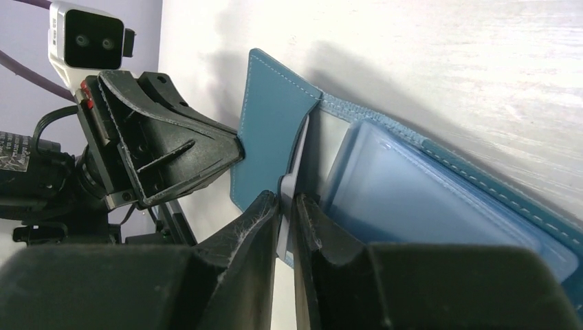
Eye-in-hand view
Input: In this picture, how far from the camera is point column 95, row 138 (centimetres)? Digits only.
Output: 20.5
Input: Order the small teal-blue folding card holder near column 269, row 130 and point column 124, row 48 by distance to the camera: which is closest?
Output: small teal-blue folding card holder near column 269, row 130
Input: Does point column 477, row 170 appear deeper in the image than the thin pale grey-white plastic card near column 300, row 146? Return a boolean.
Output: False
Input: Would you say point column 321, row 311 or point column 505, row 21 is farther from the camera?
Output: point column 505, row 21
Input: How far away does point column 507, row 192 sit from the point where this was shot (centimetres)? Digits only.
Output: 8.7
